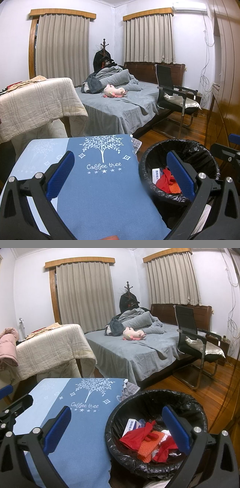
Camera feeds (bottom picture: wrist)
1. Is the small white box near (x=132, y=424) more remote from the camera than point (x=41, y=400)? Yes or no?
No.
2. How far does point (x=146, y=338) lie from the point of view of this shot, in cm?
136.8 cm, roughly.
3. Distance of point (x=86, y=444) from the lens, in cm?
I'd say 28.9 cm.
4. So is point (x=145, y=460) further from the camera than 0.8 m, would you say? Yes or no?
No.
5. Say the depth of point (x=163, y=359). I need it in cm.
Looks like 122.2 cm.
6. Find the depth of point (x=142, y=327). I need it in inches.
Maybe 68.2 in.
